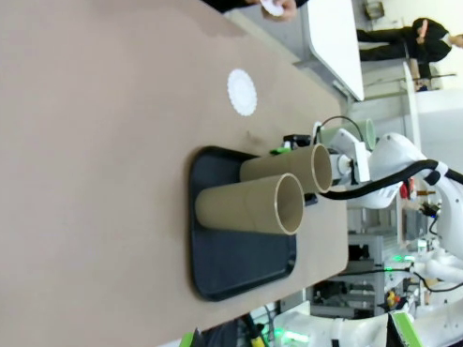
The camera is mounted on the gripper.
The estimated width of the tan cup seen at 267,204 is 2.8 in.
The distance from the camera to the tan cup seen at 267,204 is 17.8 in.
The physical length of the tan cup seen at 267,204 comes to roughly 6.7 in.
